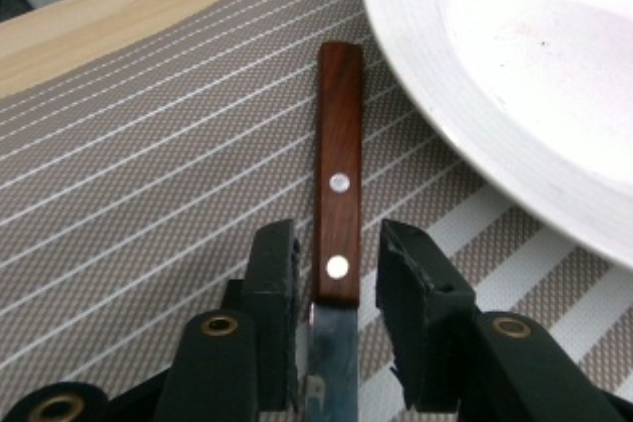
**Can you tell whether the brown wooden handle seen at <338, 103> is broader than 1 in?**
no

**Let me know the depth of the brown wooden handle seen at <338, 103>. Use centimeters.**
14.2 cm

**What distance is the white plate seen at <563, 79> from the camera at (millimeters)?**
164 mm

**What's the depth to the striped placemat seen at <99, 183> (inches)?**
5.4 in

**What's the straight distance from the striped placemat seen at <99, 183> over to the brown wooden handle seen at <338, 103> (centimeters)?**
8.0 cm

